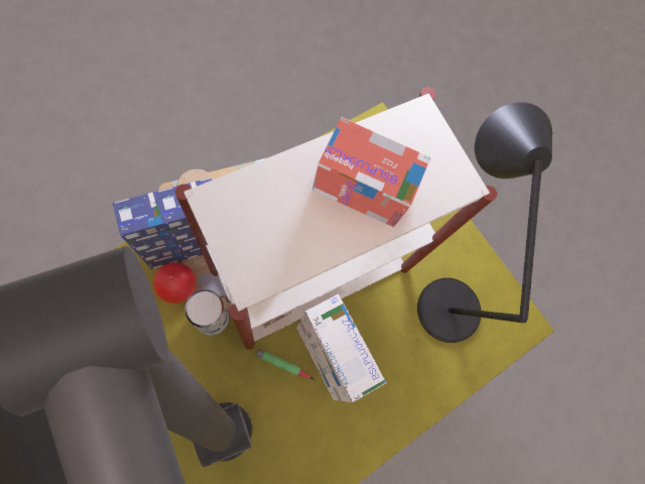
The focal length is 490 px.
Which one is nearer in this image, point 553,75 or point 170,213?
point 170,213

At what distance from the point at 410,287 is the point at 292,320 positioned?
25.5 cm

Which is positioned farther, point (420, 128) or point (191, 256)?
point (191, 256)

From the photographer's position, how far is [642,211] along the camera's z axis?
2.16 m

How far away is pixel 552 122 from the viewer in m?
2.24

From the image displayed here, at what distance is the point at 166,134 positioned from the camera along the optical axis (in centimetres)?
201.3

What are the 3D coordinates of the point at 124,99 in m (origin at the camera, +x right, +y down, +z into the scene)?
(-0.820, -0.591, 2.037)

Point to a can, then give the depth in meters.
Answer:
(207, 312), 0.840 meters

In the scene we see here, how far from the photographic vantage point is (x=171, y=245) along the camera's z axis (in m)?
0.88

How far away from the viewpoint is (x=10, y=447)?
714 millimetres

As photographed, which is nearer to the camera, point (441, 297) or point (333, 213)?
point (333, 213)

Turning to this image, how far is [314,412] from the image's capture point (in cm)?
92.8

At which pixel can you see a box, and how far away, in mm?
[157,227], 777 mm

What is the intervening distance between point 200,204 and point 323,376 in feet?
1.55

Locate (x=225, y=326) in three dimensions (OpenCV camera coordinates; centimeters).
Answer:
(-18.6, 16.1, 93.9)

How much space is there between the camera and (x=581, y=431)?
1.85 m

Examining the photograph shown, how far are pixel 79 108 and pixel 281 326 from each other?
155.9 centimetres

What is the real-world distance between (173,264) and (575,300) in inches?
67.40

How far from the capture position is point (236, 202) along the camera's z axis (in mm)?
597
